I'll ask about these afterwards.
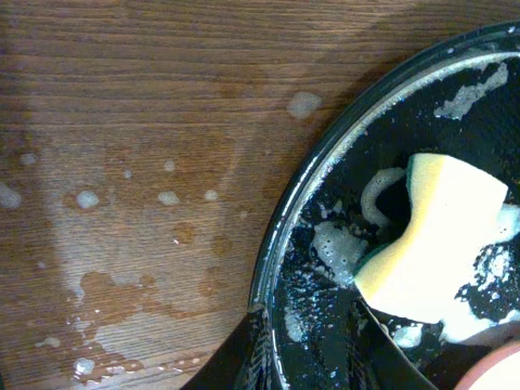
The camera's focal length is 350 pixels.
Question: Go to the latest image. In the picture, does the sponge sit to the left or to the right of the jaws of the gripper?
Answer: right

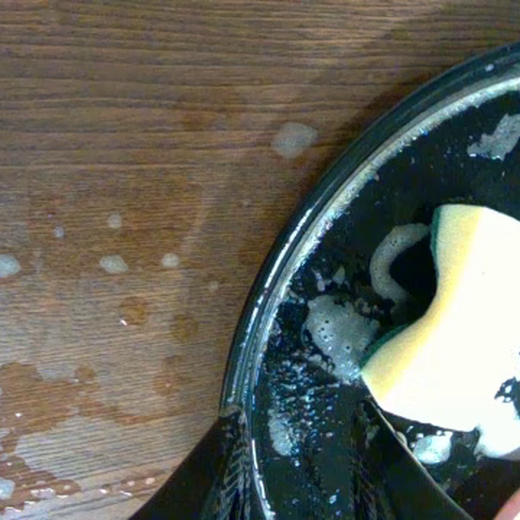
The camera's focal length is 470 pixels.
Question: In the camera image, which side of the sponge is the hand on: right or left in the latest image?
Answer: left

